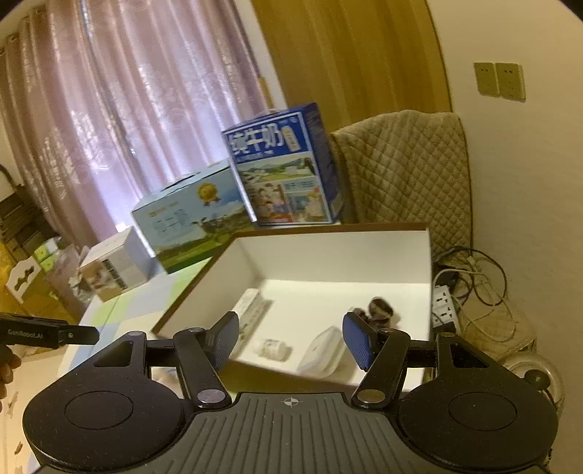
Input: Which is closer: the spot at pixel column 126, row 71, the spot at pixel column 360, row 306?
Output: the spot at pixel column 360, row 306
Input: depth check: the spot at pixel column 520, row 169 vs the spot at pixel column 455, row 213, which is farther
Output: the spot at pixel column 455, row 213
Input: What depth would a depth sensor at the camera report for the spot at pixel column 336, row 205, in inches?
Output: 25.4 inches
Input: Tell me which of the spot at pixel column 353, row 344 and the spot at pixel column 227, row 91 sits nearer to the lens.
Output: the spot at pixel column 353, row 344
